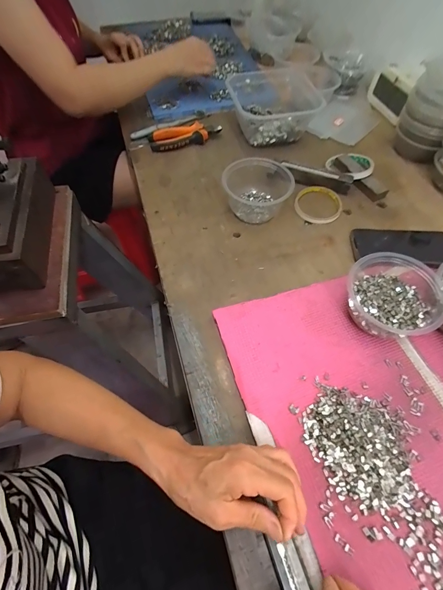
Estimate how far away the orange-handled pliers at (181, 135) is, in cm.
63.8
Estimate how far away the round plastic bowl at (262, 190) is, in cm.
52.5
